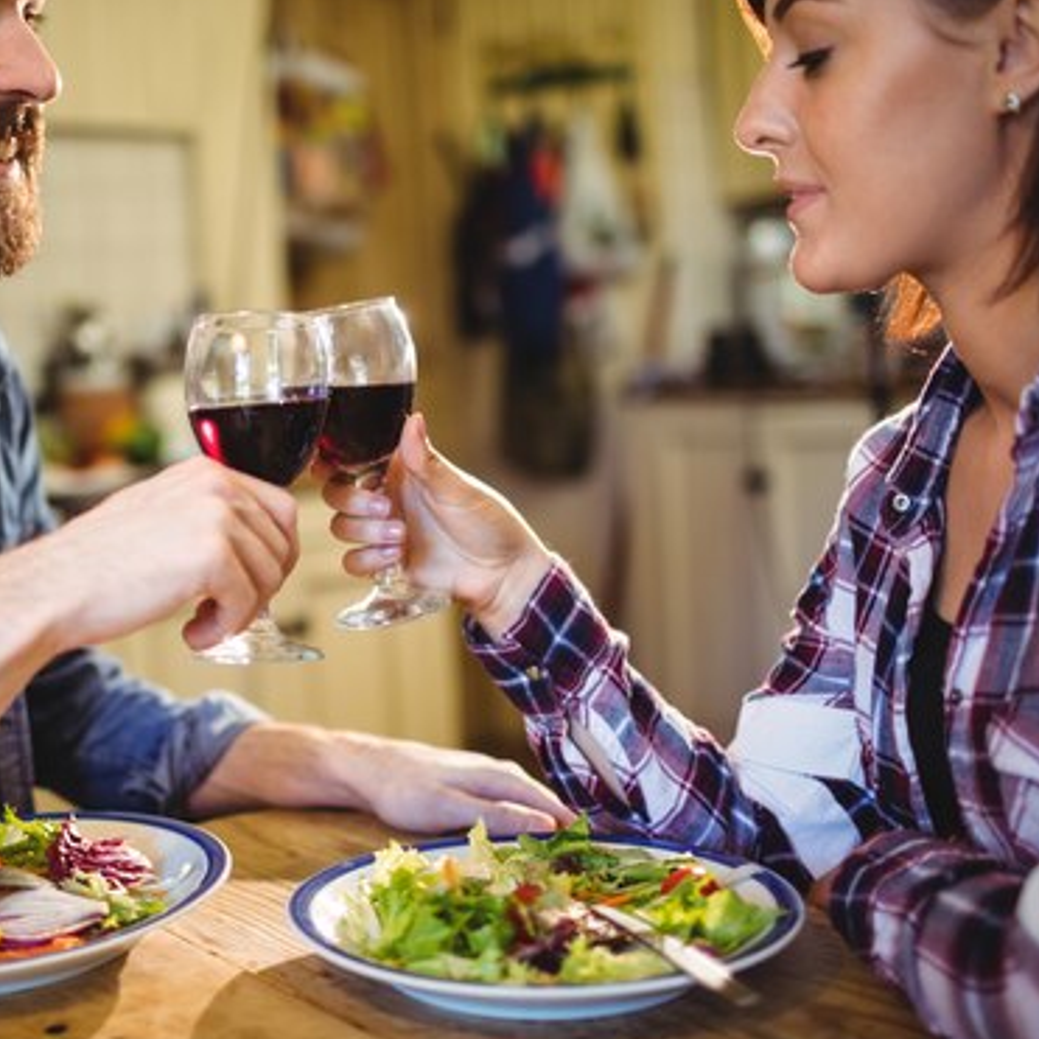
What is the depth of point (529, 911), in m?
1.054
